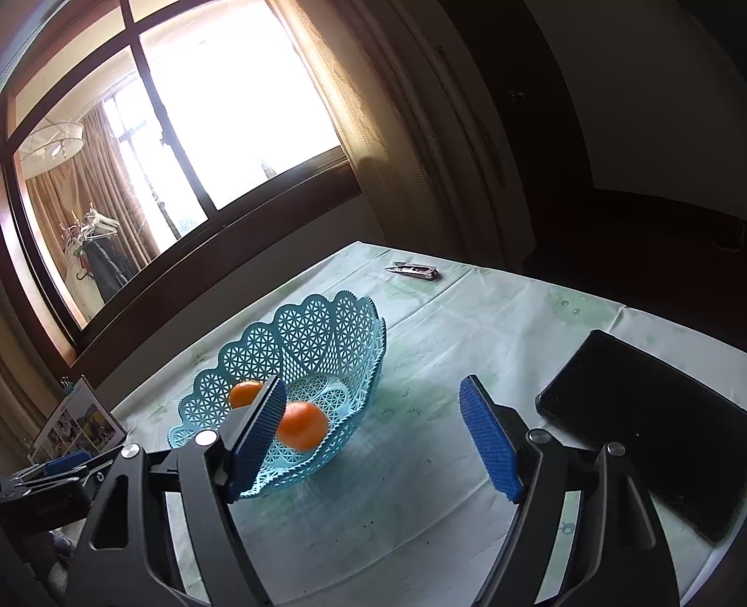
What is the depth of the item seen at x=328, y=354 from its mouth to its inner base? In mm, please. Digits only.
53
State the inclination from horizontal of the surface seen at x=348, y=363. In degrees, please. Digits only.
36
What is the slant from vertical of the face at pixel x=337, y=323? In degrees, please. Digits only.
37
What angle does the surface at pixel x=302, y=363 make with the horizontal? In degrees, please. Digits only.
36
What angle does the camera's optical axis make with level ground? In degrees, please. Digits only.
27
